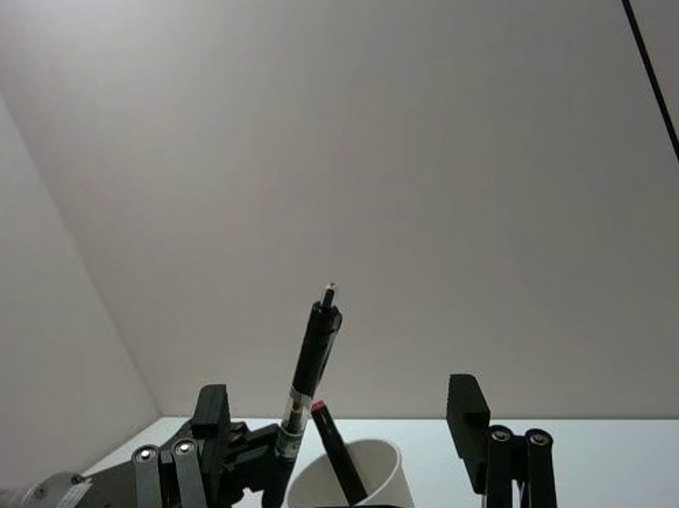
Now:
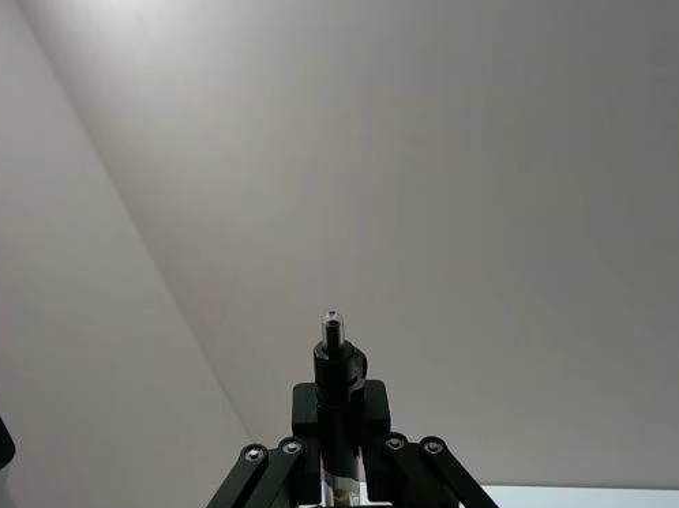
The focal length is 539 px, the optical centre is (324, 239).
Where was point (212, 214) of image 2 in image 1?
[124, 159]
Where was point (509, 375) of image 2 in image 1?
[389, 327]
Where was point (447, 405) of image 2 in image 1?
[334, 351]
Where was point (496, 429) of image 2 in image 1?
[374, 372]
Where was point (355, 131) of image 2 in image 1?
[279, 102]
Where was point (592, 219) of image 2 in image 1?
[470, 206]
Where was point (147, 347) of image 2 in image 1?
[42, 285]
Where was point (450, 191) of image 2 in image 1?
[359, 167]
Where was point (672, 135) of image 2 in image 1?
[535, 147]
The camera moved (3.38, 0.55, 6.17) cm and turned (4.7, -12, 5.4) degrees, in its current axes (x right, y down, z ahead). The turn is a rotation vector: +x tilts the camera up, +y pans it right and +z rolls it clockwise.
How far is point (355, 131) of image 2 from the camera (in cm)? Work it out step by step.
Same point in image 1: (279, 102)
Lens distortion: small
Corrected for the turn = (279, 102) rotated by (-4.7, 12, -5.4) degrees = (382, 148)
Disparity in x = 382 − 355 = 27 px
Pixels from centre = 382 − 324 = 58 px
Depth = (focal length × move right − pixels from centre × move ahead) ÷ disparity = (539 × 3.38 − 58 × 6.17) ÷ 27 = (1821.82 − 357.86) ÷ 27 = 1463.96 ÷ 27 = 54.2 cm
